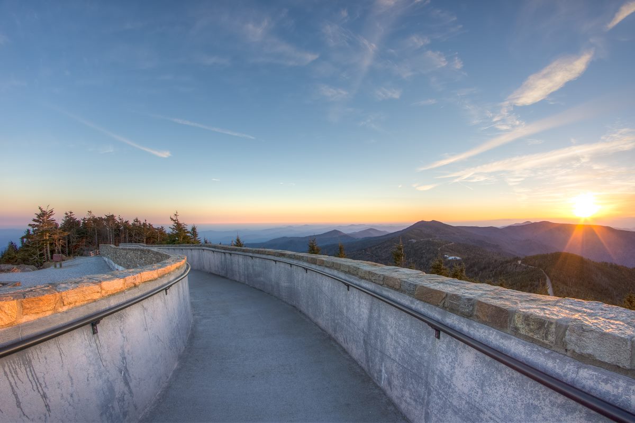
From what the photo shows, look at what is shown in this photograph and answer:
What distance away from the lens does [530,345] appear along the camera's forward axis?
1763mm

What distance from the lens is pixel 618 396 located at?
4.43ft

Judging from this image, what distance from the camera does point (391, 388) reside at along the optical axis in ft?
10.7

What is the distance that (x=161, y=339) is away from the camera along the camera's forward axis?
151 inches

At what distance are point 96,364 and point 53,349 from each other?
480 millimetres

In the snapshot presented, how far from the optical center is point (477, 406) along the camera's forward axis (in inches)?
82.5

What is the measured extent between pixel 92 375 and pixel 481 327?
3415mm

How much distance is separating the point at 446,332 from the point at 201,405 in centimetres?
301

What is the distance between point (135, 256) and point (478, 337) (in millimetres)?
13665

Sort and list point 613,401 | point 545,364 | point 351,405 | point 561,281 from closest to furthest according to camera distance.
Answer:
point 613,401 → point 545,364 → point 351,405 → point 561,281

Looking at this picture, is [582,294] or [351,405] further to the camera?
[582,294]

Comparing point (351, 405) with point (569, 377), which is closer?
point (569, 377)

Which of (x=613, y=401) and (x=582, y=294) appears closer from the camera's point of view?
(x=613, y=401)

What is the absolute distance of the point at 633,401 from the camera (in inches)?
51.1

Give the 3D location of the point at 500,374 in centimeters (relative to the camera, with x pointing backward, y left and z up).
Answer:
(-194, -132, -117)

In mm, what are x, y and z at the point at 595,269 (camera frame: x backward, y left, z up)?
(-69875, -72084, -15186)

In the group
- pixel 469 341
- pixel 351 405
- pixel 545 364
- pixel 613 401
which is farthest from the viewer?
pixel 351 405

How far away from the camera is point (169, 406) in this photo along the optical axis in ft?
10.7

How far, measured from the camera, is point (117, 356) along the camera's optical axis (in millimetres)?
2809

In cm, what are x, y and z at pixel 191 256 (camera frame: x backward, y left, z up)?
(-1415, 664, -235)

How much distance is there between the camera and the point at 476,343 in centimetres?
203

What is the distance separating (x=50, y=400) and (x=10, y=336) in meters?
0.60

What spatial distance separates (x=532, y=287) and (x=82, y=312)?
65.7 metres
